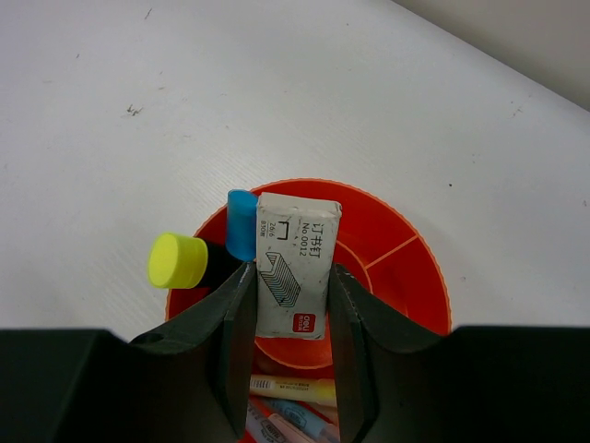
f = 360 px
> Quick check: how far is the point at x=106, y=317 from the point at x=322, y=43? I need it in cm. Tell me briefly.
Roughly 33.1 centimetres in a straight line.
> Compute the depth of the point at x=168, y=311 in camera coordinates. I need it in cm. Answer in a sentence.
That's 18.9 centimetres.
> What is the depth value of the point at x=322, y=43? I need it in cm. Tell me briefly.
Maybe 38.0 centimetres.
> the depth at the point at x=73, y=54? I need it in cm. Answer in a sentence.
I'd say 38.4 centimetres.
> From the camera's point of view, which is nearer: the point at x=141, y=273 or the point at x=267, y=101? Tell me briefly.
The point at x=141, y=273, I think.
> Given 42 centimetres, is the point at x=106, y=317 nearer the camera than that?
yes
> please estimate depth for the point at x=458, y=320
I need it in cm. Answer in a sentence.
The depth is 27.6 centimetres.
